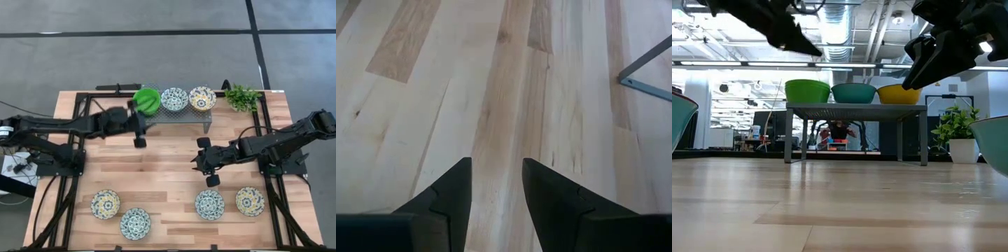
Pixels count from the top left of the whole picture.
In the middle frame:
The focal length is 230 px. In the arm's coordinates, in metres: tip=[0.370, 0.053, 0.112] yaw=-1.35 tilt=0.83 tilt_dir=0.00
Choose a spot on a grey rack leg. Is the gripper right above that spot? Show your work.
Grey rack leg: at (658, 51)
Spot straight below the gripper: (456, 199)
Gap right in the picture: about 0.229 m
Gap up in the picture: about 0.172 m
Picture right, in the arm's axes = (cos(yaw), sin(yaw)) = (cos(-1.35), sin(-1.35)) = (0.219, -0.976)
Picture up, in the arm's axes = (-sin(yaw), cos(yaw)) = (0.976, 0.219)
Move = gap right * picture right + gap up * picture up = 0.229 * (0.219, -0.976) + 0.172 * (0.976, 0.219) = (0.218, -0.186) m
Goal = tip + move = (0.370, 0.053) + (0.218, -0.186) = (0.588, -0.133) m
Distance to move = sqrt(0.218^2 + (-0.186)^2) = 0.287 m
Lined up (within 0.02 m)? 0.287 >= 0.02, so no
